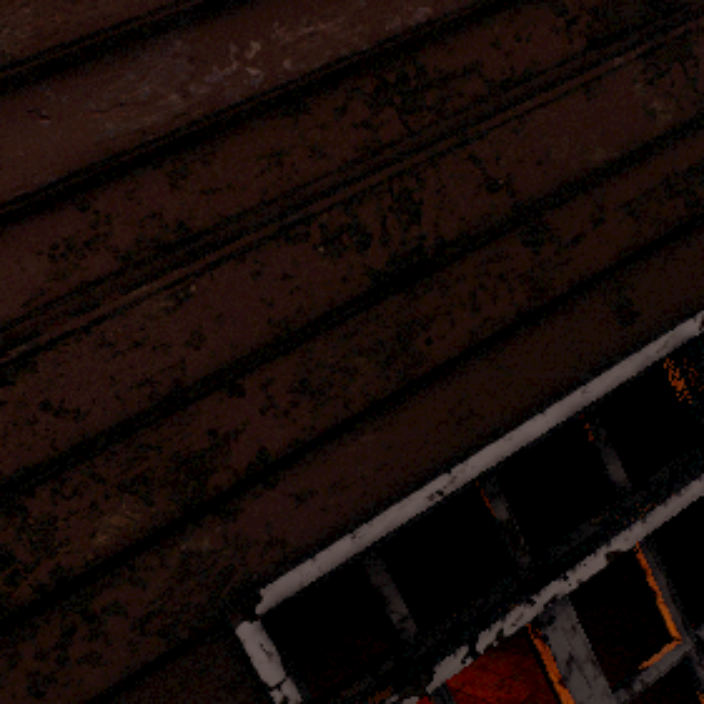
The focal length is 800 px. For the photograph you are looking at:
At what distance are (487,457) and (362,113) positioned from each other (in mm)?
779

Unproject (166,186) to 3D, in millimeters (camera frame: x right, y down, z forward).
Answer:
(-373, -312, 1613)

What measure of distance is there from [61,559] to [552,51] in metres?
1.60

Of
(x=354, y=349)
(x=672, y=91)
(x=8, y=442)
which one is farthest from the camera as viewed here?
(x=672, y=91)

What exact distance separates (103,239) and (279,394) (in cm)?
46

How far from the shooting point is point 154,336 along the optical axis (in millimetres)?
1528

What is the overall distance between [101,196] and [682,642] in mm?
1758

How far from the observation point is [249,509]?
1.57 metres

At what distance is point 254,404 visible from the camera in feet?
5.29

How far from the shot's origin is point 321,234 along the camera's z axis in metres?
1.73

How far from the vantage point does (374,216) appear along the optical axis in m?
1.79

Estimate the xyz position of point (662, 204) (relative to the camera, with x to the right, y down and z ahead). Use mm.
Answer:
(722, -326, 2176)

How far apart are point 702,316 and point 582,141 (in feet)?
1.68

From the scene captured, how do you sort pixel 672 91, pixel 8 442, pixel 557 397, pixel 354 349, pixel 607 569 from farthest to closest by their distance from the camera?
pixel 607 569 → pixel 672 91 → pixel 557 397 → pixel 354 349 → pixel 8 442

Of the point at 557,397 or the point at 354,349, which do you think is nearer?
the point at 354,349

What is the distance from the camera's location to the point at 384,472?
1716 millimetres

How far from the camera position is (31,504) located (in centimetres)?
138

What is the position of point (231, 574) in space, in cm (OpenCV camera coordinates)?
(-24, 44, 152)

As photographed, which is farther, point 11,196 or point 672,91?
point 672,91

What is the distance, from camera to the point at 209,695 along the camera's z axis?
146cm

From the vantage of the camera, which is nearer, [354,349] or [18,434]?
[18,434]

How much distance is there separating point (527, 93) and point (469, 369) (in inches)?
25.8

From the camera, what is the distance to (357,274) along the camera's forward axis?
1.75 metres
